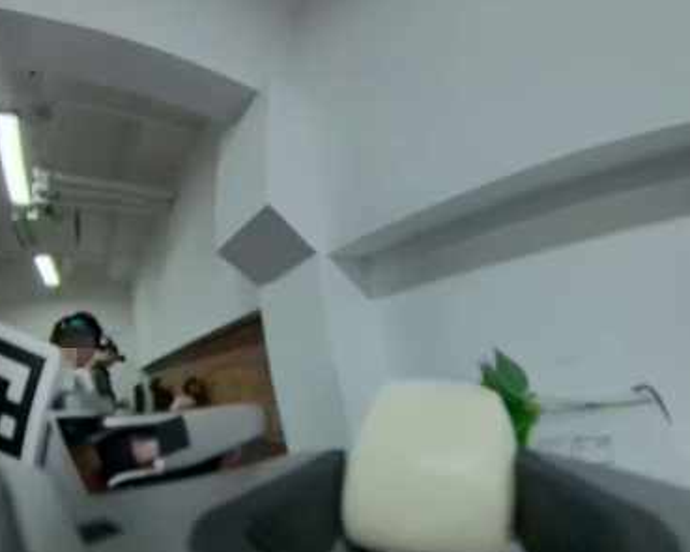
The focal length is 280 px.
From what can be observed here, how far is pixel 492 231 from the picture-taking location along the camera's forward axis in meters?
0.678

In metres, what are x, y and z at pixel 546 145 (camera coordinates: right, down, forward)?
(0.384, -0.284, 0.455)

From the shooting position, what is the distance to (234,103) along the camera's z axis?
108.4 cm

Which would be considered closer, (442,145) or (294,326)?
(442,145)

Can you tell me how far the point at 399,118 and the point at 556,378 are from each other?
0.804m

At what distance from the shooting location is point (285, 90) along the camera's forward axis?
3.285 feet

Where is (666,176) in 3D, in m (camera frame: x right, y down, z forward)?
(0.685, -0.267, 0.364)

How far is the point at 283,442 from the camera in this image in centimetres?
138.3

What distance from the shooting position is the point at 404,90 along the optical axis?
29.06 inches

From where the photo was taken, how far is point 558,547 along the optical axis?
1.50 inches

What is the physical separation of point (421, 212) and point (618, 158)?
476mm

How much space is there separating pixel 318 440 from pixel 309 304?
1.505 ft

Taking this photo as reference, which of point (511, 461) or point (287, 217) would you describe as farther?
point (287, 217)

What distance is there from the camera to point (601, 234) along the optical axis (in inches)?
18.72

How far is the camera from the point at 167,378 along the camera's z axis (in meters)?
3.480

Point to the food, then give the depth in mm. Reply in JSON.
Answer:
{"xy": [431, 470], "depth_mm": 71}

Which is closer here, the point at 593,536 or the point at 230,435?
the point at 593,536

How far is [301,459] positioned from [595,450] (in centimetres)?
32.8
